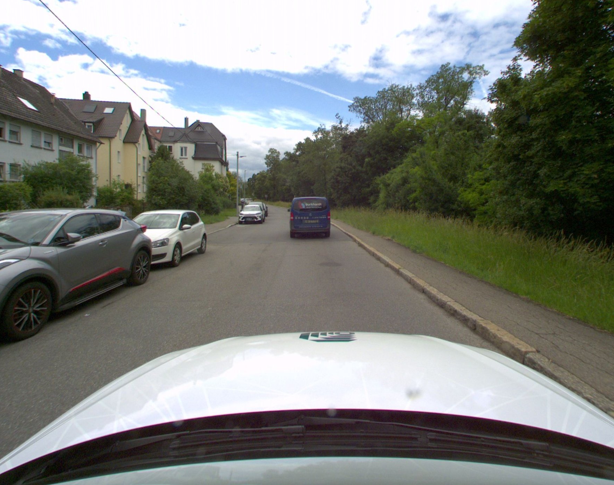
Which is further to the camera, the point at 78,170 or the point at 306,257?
the point at 78,170

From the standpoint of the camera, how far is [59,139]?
30151mm

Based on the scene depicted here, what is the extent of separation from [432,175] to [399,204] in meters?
4.20

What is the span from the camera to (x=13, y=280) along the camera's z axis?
4117 mm

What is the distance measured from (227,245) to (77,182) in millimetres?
18164

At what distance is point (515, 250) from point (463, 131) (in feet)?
38.9

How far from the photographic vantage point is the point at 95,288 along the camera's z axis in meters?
5.62

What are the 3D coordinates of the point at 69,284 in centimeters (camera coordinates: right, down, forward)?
(-331, 56, 500)

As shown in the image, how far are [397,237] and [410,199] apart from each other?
7.74 meters

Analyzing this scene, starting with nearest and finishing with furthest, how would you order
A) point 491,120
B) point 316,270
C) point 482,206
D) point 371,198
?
point 316,270, point 491,120, point 482,206, point 371,198

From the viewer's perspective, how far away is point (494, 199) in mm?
9838

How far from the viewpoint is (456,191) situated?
1623 cm

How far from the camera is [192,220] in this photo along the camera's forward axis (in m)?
10.4

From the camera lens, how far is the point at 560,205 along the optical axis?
28.6ft

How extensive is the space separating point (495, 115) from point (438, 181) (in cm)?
781

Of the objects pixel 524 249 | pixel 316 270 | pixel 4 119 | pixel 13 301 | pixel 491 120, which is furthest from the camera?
pixel 4 119

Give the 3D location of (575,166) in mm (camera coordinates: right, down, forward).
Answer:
(5982, -1662, 7089)

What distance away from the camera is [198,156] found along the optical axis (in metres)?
58.8

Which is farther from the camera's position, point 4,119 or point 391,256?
point 4,119

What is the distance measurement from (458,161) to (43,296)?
19.1 m

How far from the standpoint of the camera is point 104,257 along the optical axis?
5.75m

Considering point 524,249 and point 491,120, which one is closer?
point 524,249

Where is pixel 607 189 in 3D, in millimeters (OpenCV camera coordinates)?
(6291, -1088, 6702)
